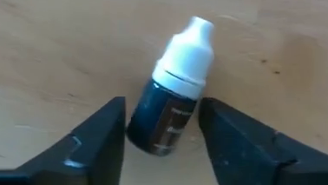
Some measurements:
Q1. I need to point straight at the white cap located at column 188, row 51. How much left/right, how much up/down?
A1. Right: 0.3 centimetres, then up: 3.0 centimetres.

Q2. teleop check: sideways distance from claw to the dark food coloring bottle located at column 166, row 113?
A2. Left: 0.4 centimetres.

